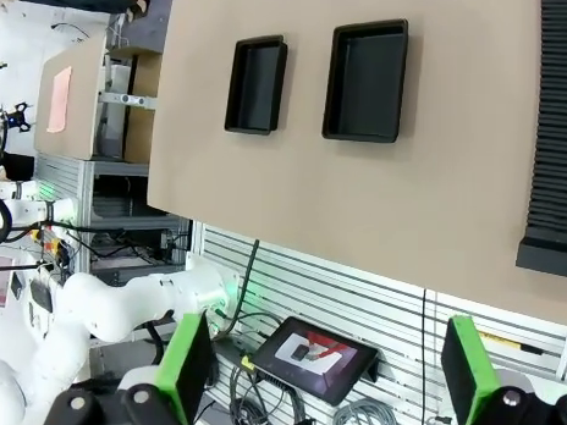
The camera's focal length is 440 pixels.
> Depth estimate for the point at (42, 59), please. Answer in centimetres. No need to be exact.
297 centimetres.
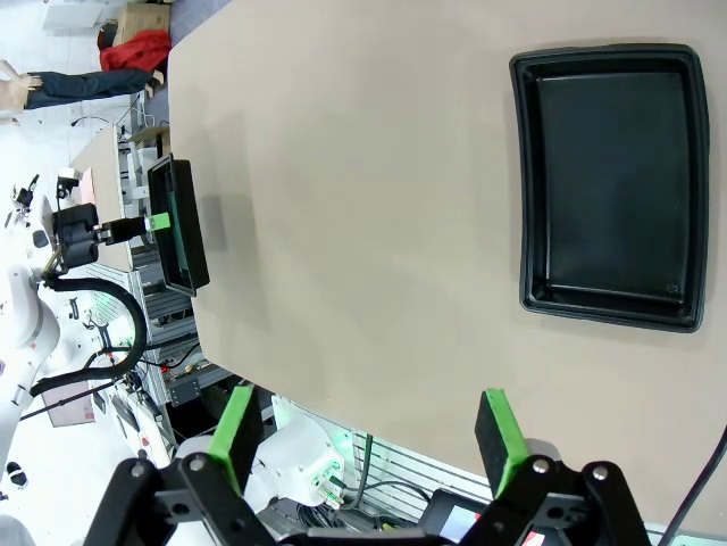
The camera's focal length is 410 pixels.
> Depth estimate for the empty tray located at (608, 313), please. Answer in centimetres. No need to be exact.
25 centimetres.
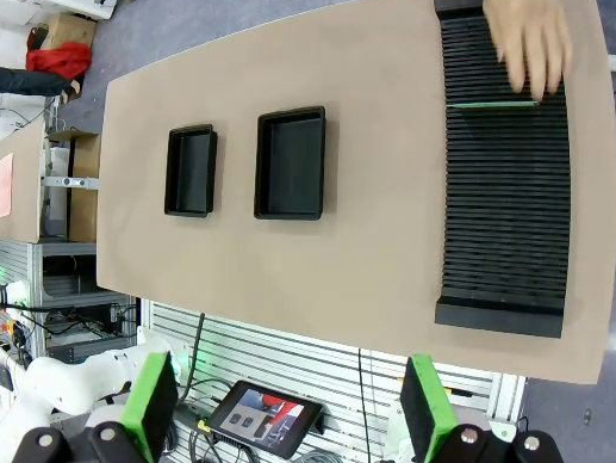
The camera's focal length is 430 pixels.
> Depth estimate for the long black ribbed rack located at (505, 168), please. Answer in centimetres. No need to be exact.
53 centimetres.
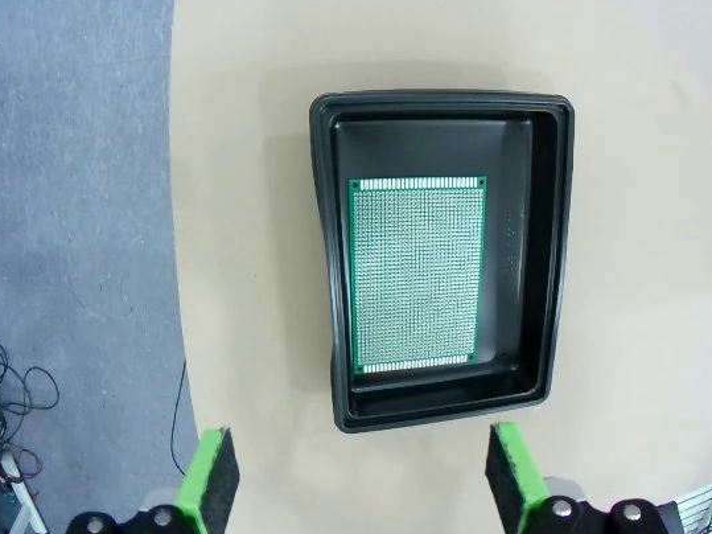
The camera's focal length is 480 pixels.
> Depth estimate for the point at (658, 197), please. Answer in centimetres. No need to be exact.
29 centimetres.
